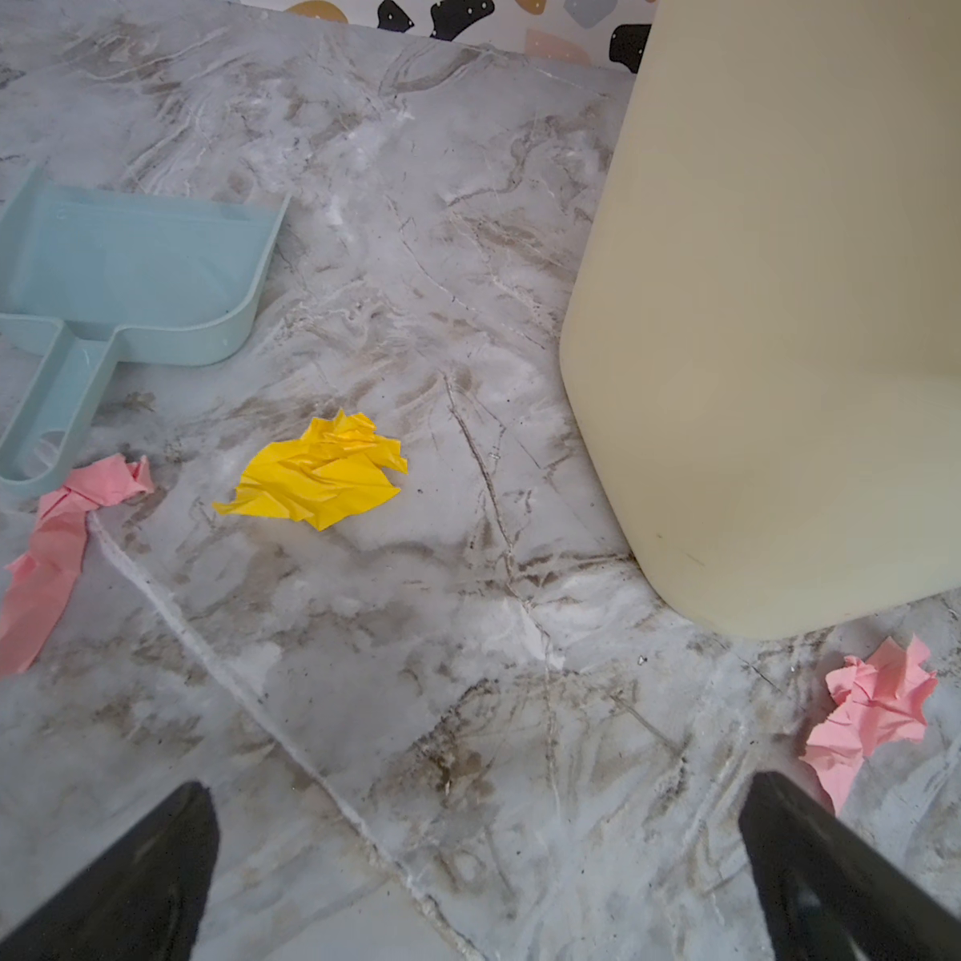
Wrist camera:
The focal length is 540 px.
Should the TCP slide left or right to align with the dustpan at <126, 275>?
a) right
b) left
b
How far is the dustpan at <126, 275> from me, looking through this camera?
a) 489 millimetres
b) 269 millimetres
b
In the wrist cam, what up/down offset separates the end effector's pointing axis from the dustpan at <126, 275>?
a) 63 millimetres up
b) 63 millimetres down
a
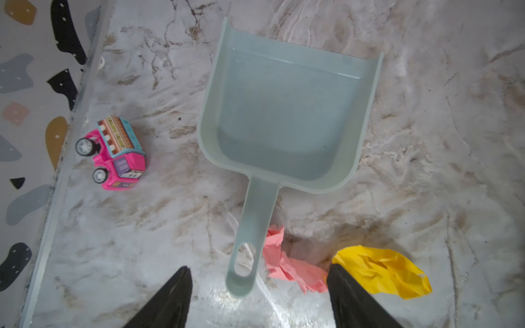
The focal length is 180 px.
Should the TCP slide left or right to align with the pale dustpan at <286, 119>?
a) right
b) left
a
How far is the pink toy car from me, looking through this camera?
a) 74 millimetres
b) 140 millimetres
b
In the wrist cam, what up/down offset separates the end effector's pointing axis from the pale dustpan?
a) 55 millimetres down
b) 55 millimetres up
b
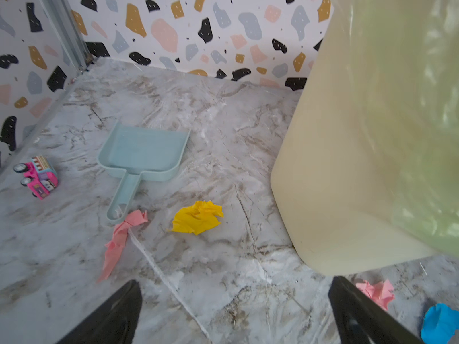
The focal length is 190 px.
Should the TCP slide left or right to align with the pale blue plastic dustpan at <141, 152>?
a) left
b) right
a
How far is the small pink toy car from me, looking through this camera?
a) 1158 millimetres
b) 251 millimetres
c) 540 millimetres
b
